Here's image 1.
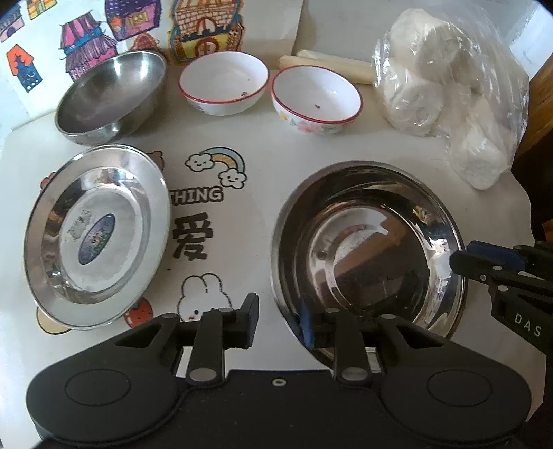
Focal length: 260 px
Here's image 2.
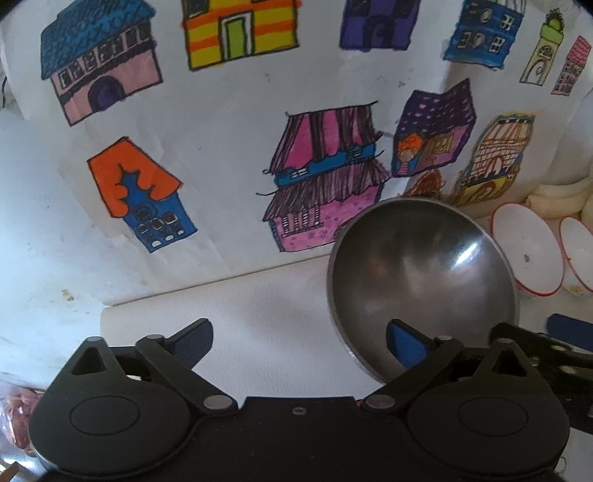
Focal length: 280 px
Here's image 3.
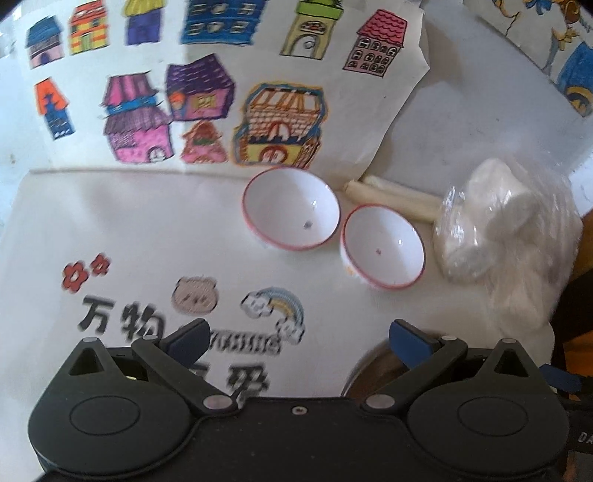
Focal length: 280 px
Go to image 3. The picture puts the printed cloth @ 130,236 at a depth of 23 centimetres.
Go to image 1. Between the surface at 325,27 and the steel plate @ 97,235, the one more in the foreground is the steel plate @ 97,235.
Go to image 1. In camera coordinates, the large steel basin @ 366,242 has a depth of 20 centimetres.
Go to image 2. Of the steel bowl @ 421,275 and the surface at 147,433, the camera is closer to the surface at 147,433.
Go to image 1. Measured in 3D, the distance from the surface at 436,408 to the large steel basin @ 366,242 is 17 centimetres.
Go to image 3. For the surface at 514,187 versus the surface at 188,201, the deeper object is the surface at 188,201.
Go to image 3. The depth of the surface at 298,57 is 18 centimetres.
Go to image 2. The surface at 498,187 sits 19 centimetres from the camera.
